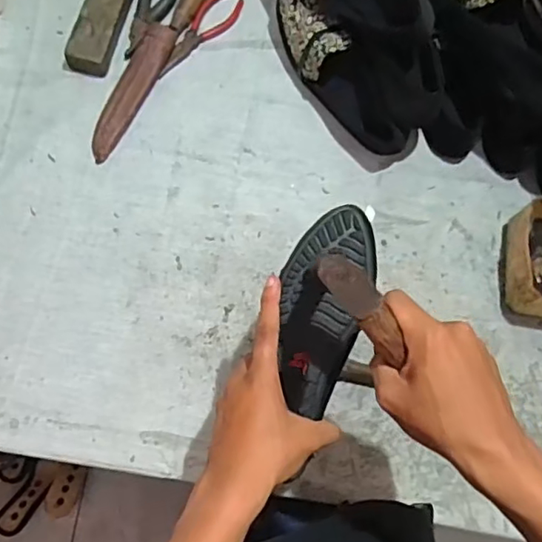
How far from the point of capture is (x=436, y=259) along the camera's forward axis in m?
0.741

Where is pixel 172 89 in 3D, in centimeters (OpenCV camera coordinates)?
(-13.1, -23.6, 77.7)

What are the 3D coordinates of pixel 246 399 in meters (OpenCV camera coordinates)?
(-0.020, 0.104, 0.470)

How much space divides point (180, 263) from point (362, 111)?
0.297 metres

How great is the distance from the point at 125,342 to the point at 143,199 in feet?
0.601

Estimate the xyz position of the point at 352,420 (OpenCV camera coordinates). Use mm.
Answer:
(92, 171, 670)

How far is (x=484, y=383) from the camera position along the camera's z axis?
1.346 ft

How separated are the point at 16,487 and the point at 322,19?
115.3cm

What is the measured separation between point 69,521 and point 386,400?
1.142 meters

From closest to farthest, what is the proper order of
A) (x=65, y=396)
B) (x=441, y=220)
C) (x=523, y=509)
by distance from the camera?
(x=523, y=509), (x=65, y=396), (x=441, y=220)

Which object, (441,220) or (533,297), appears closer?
(533,297)

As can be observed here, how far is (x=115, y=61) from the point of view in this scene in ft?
2.598

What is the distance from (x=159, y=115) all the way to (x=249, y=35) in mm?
169

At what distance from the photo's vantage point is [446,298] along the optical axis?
728 millimetres

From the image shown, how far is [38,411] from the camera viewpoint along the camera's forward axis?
63.5cm

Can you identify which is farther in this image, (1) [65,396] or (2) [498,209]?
(2) [498,209]

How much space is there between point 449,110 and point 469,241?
162 millimetres

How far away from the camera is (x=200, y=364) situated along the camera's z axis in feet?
2.202

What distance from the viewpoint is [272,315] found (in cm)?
49.8

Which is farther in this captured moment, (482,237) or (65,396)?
(482,237)

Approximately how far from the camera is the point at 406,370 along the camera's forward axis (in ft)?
1.401

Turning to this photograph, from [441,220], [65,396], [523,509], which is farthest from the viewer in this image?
[441,220]

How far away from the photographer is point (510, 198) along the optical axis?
778 millimetres
